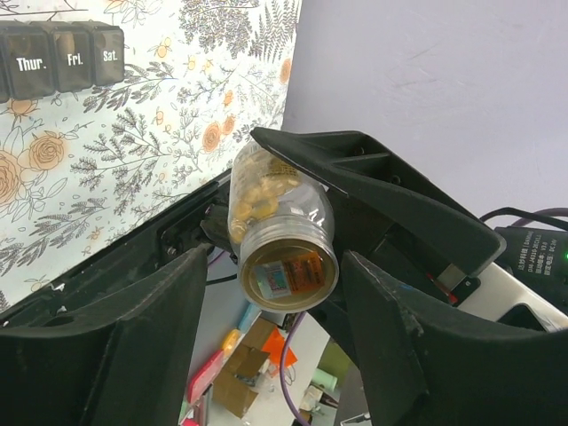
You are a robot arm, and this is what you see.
(1) Identify whichever of the surface at [294, 373] and the surface at [24, 25] lies farther from the camera.
Solution: The surface at [294, 373].
(2) Which is the closer of the two, the surface at [424, 22] or the surface at [61, 168]?
Solution: The surface at [61, 168].
(3) From the camera's point of view, is the surface at [138, 14] or the surface at [291, 221] farther away?
Solution: The surface at [138, 14].
